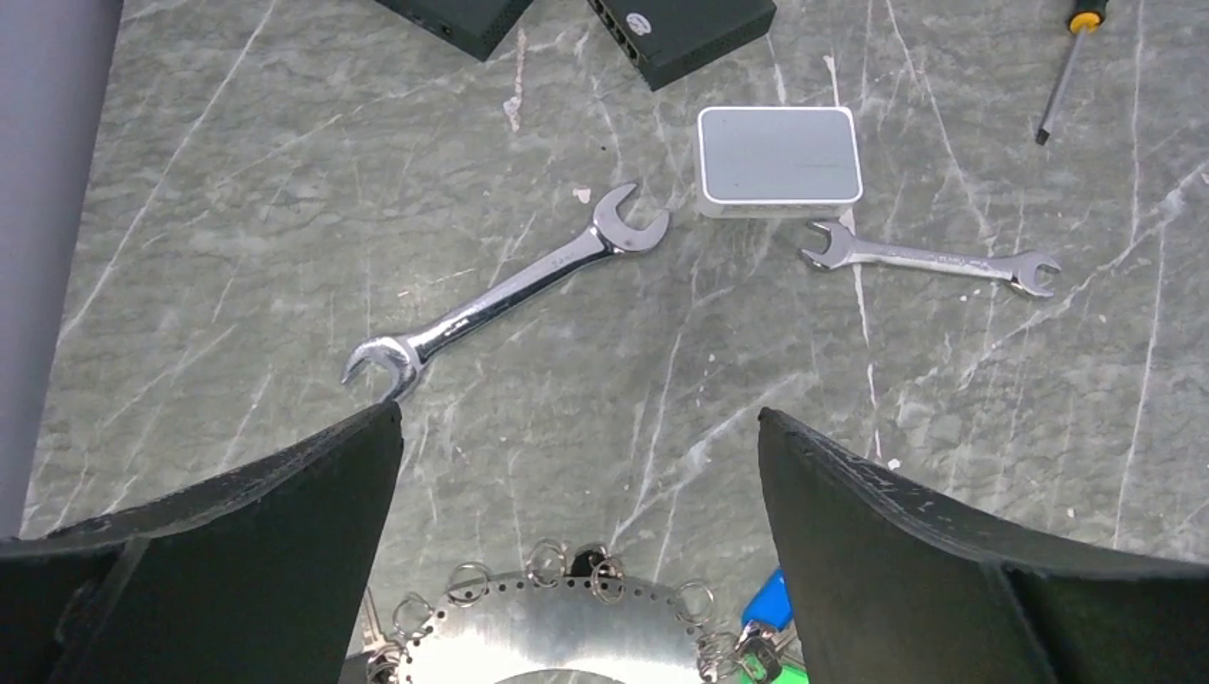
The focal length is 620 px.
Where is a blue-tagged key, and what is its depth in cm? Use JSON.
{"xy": [770, 609], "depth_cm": 35.0}
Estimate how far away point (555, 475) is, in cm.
36.5
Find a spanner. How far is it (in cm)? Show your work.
Pixel: (1018, 267)
Endpoints: (828, 244), (1037, 272)
Size in pixels = sqrt((1037 - 828)^2 + (272 - 244)^2) = 211 px
Actual size ≈ 14.0 cm
Depth = focal length * actual size / size in pixels = 620 * 14.0 / 211 = 41.1 cm
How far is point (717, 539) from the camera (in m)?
0.361
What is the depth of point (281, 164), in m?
0.405
